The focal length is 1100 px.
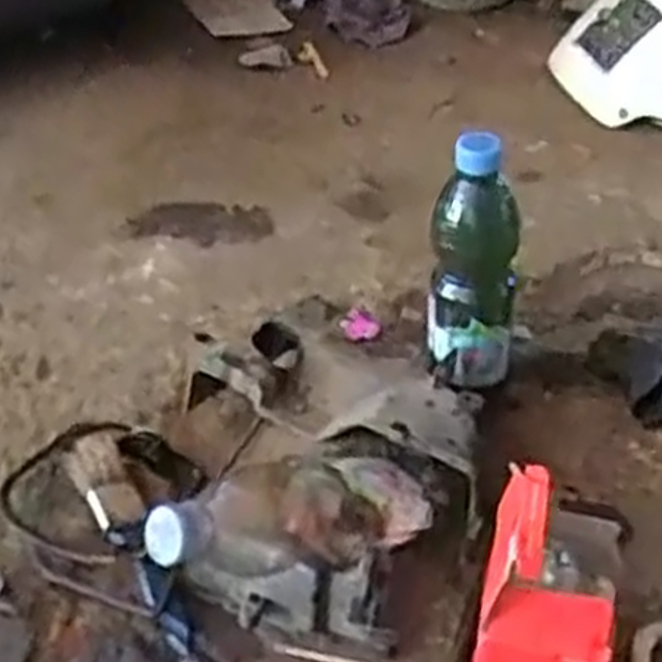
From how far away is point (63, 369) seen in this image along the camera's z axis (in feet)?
2.994

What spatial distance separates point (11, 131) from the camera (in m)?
1.171

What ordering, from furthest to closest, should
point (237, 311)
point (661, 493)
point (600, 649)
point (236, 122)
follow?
point (236, 122), point (237, 311), point (661, 493), point (600, 649)

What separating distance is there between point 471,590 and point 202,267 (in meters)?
0.399

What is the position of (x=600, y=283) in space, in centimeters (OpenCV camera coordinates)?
(25.2, -4.4, 101.8)

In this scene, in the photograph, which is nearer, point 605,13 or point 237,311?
point 237,311

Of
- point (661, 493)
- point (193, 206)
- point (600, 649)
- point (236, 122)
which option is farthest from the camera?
point (236, 122)

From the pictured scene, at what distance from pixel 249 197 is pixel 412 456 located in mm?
405

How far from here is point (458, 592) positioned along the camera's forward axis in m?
0.762

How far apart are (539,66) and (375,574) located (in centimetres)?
80.4

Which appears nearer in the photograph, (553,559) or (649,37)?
(553,559)

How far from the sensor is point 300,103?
1234 millimetres

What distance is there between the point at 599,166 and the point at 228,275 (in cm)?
41.5

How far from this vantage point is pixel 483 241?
78.5cm

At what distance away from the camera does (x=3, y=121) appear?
1.180m

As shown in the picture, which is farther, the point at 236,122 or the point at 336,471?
the point at 236,122

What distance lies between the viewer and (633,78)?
1.249 m

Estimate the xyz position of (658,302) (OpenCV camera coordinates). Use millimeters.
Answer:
(303, -26, 1008)

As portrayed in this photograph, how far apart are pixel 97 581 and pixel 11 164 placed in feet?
1.744

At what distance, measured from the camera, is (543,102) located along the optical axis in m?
1.240

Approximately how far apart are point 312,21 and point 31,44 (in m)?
0.338

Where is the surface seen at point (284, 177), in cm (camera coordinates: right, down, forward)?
(-4.7, -15.5, 111.1)

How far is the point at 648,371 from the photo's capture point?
2.892ft
